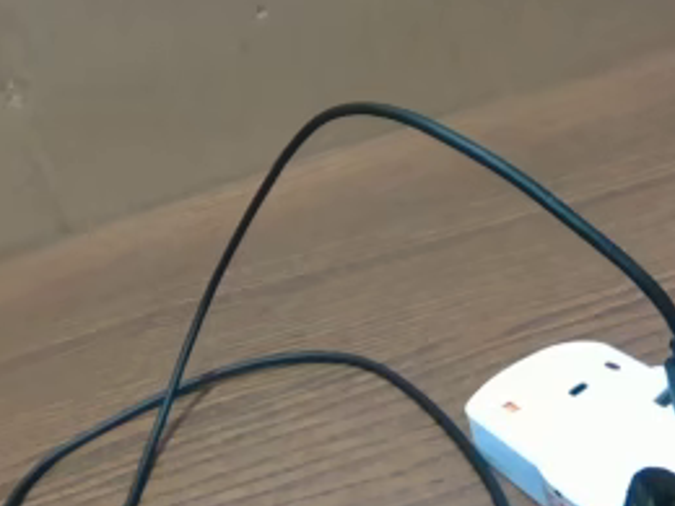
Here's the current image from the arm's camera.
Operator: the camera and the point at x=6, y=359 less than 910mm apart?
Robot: yes
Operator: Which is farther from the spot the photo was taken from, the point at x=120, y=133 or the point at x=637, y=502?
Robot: point at x=120, y=133
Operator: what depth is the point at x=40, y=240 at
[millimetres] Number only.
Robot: 637
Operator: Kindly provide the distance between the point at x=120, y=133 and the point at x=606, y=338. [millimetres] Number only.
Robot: 372
